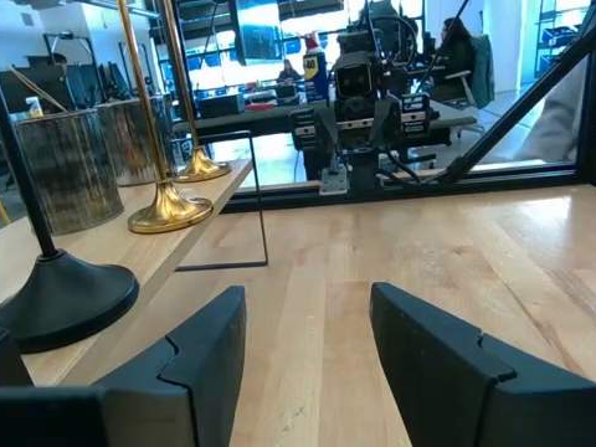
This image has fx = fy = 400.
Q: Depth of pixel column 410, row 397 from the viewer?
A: 85 mm
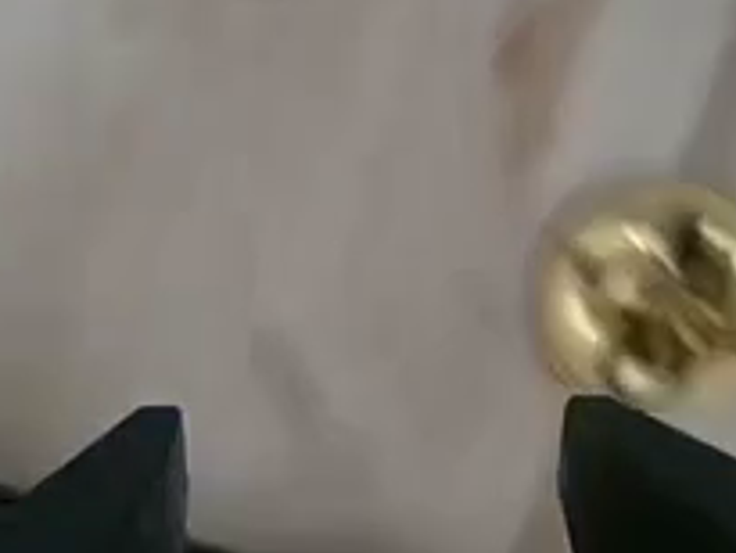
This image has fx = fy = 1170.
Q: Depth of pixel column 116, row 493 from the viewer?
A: 83 mm
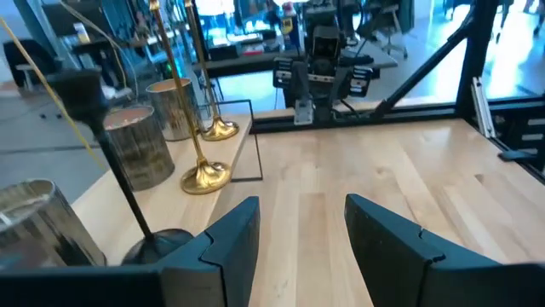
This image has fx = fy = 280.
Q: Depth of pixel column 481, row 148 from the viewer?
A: 589 mm
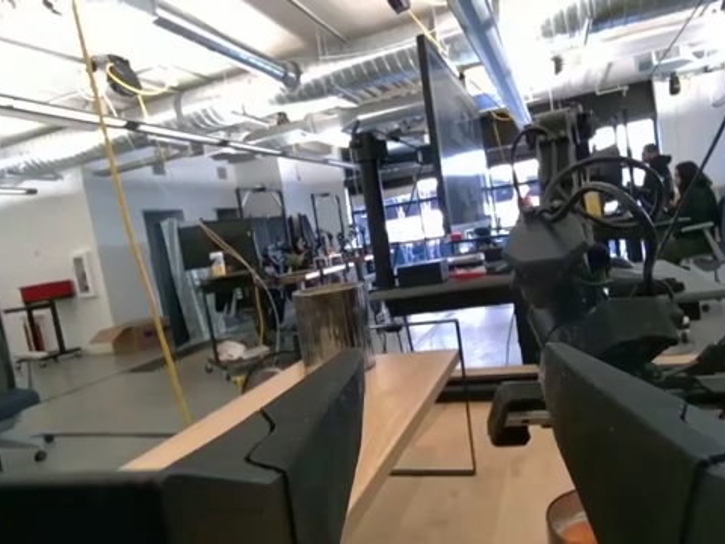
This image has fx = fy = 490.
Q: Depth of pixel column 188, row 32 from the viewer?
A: 3576 mm
